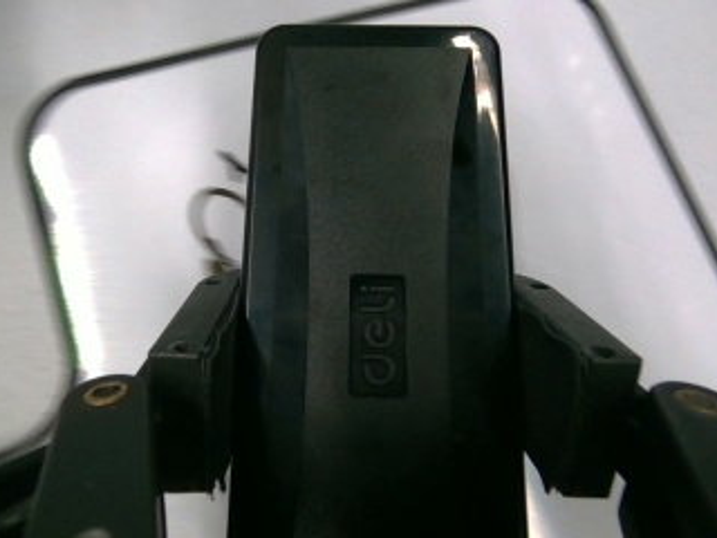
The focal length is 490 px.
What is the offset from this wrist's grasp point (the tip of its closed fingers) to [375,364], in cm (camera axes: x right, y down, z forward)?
(0.3, 0.8, -3.7)

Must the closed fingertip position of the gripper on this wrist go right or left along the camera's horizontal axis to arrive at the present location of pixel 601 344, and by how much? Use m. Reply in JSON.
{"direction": "right", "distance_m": 0.032}

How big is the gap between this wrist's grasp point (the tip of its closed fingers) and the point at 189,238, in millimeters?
43

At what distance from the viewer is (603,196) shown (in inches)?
5.33

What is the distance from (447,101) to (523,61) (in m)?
0.071

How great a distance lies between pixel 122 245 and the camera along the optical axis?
0.111 meters

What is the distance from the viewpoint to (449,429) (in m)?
0.074

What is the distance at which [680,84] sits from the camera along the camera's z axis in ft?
0.495

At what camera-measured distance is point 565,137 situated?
137 millimetres

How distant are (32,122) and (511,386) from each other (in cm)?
12.5

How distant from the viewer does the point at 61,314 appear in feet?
0.352

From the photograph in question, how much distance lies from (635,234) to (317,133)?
0.096m

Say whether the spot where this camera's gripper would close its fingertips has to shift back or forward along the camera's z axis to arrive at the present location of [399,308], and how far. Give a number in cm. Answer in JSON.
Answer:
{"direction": "back", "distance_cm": 3.5}

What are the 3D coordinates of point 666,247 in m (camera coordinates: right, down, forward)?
(0.081, -0.006, 0.135)

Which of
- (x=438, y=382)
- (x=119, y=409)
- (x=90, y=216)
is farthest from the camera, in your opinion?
(x=90, y=216)

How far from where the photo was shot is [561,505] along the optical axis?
106 millimetres

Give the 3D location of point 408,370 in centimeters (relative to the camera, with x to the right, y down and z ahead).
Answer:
(0.8, 1.6, 7.5)

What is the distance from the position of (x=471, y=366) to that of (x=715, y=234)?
108 millimetres

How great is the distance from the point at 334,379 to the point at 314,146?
0.039 m

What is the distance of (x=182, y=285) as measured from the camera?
0.366ft

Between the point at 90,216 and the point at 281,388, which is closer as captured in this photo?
the point at 281,388

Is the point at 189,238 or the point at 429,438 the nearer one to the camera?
the point at 429,438

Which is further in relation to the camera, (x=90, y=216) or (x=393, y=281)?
(x=90, y=216)

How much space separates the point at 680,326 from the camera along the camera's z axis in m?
0.131

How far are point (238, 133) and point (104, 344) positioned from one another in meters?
0.060

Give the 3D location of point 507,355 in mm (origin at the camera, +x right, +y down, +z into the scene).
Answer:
(23, 13, 77)

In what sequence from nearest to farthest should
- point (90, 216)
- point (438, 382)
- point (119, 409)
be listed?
point (119, 409), point (438, 382), point (90, 216)
